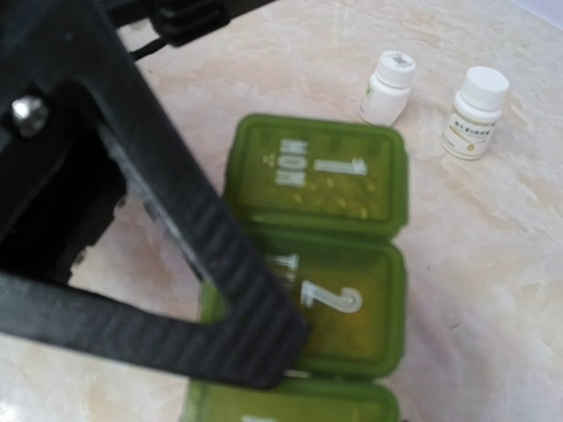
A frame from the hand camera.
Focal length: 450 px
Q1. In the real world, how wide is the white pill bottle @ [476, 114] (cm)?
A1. 3.1 centimetres

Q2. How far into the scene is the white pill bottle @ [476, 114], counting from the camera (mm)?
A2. 272 millimetres

